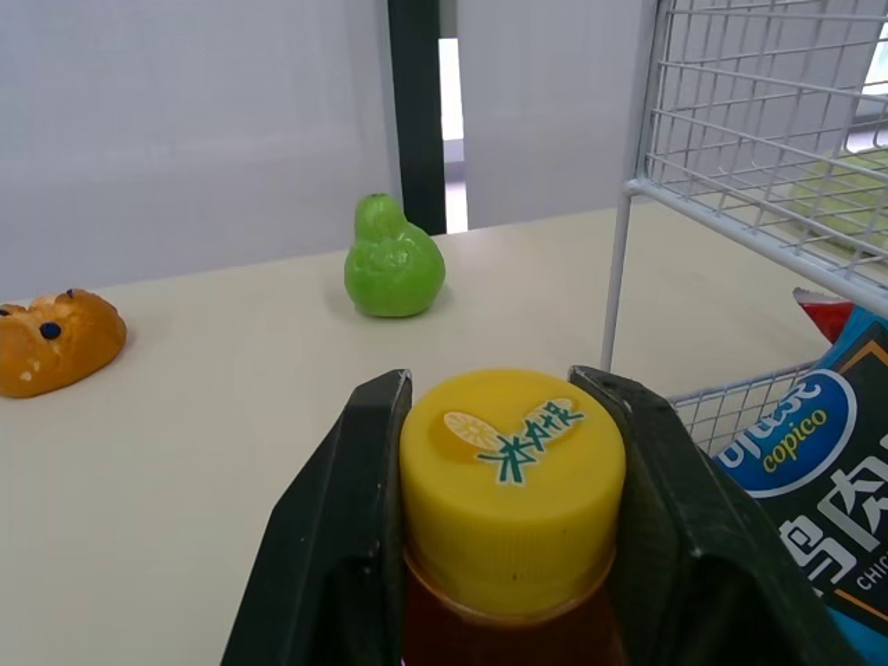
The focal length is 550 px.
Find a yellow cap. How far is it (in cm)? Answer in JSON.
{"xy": [514, 457], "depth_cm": 7.0}
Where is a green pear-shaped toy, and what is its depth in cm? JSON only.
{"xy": [393, 264], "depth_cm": 38.5}
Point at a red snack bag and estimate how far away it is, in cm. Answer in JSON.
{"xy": [822, 312], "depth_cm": 22.7}
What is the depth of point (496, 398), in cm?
8.1
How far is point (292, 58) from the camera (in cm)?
57.3
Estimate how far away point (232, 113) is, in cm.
57.9
